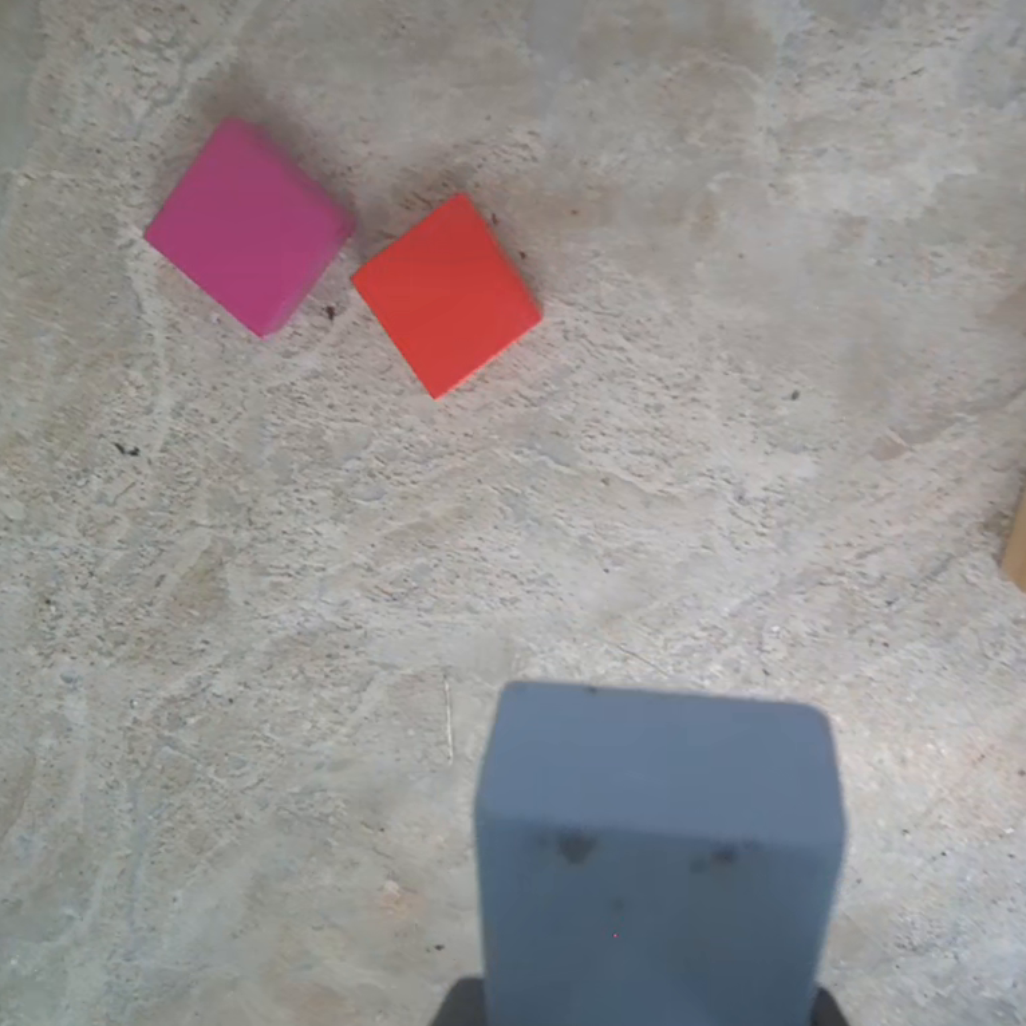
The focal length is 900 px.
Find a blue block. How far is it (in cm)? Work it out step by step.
Pixel: (662, 809)
Opposite edges: (485, 952), (814, 980)
Span in pixels = √((814 − 485)² + (980 − 952)²) = 330 px
Real span ≈ 2.7 cm
Distance from the camera = focal length × real span ÷ span in pixels = 900 × 2.7 ÷ 330 = 7.4 cm
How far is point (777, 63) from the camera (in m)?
0.196
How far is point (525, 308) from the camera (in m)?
0.193
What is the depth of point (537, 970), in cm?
7.6
